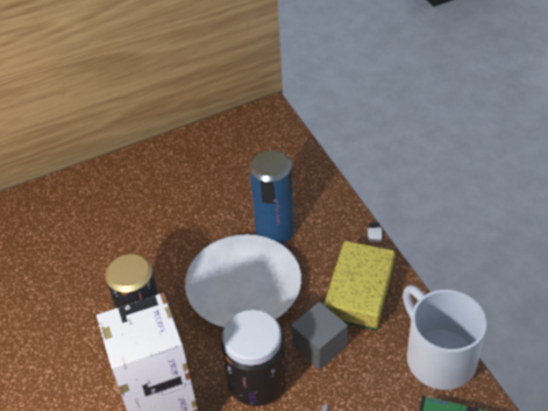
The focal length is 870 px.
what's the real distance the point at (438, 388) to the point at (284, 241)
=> 28.3cm
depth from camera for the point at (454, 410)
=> 96.2cm
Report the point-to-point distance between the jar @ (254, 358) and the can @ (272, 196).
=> 23.4cm
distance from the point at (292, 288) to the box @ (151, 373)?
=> 27.9cm
